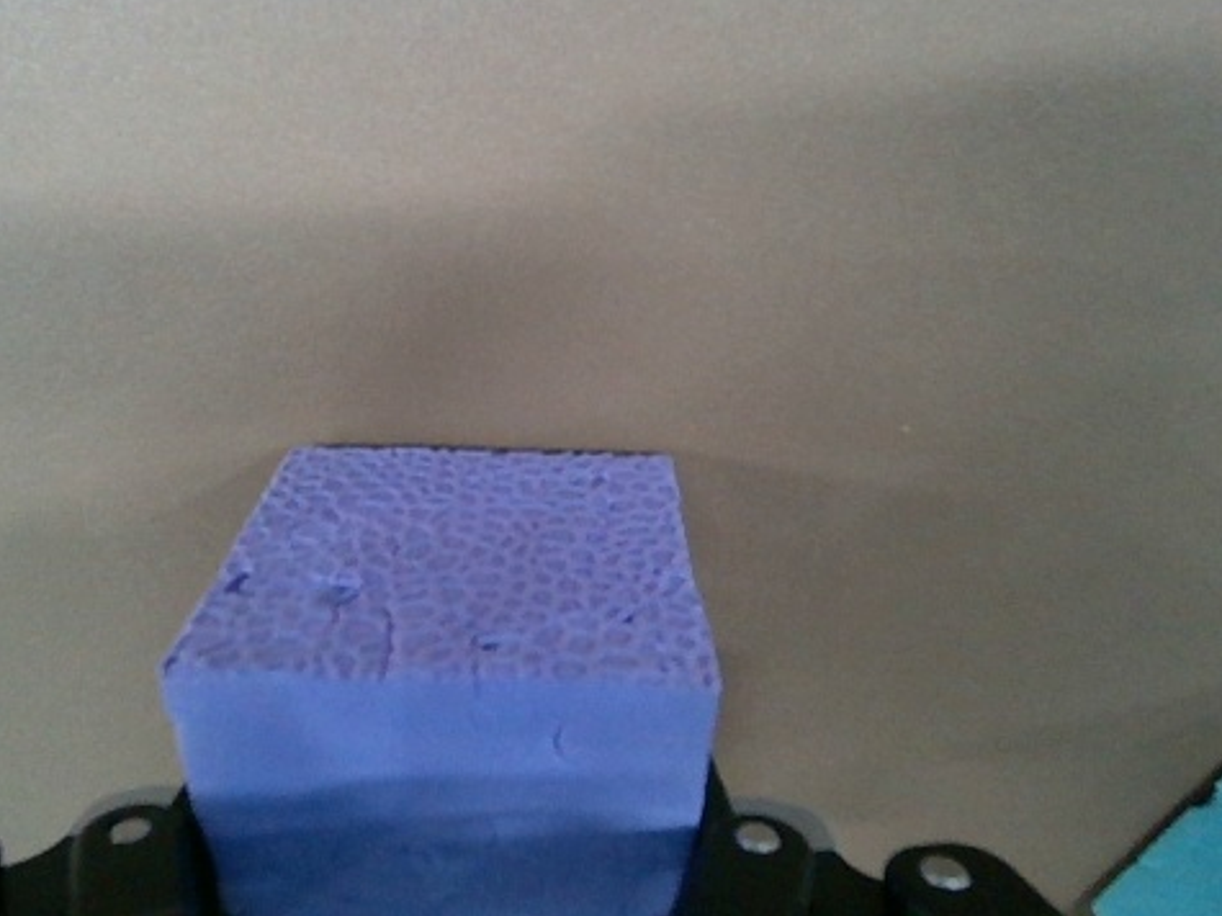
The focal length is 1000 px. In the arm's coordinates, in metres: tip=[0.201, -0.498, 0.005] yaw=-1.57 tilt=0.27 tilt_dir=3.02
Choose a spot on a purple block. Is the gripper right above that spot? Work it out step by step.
Purple block: at (441, 677)
Spot straight below the gripper: (478, 710)
Gap right in the picture ≈ 0.002 m
Gap up in the picture ≈ 0.049 m
Picture right, in the arm's axes = (cos(yaw), sin(yaw)) = (cos(-1.57), sin(-1.57)) = (0.001, -1.000)
Picture up, in the arm's axes = (-sin(yaw), cos(yaw)) = (1.000, 0.001)
Move = gap right · picture right + gap up · picture up = 0.002 · (0.001, -1.000) + 0.049 · (1.000, 0.001) = (0.049, -0.002) m
Target = tip + move = (0.201, -0.498) + (0.049, -0.002) = (0.250, -0.500) m
Length of the move = √(0.049² + (-0.002)²) = 0.049 m
Lined up (within 0.02 m)? 0.049 ≥ 0.02, so no
